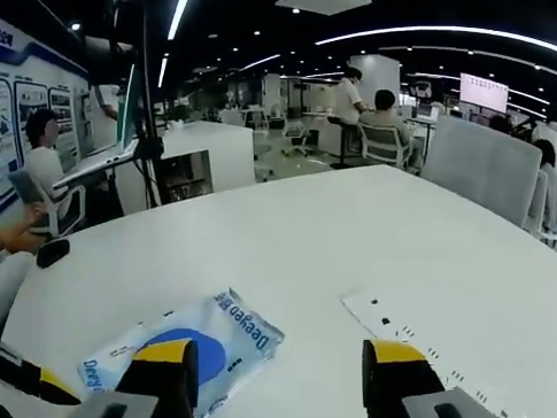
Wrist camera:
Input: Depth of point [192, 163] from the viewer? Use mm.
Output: The depth is 2134 millimetres.
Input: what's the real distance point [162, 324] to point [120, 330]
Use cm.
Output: My estimate is 7.0 centimetres.
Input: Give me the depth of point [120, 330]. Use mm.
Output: Somewhere near 236 millimetres.
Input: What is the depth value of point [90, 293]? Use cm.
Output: 28.9 centimetres or so.
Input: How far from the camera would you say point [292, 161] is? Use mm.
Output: Around 4087 millimetres.
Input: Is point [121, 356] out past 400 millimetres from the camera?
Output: Nope.
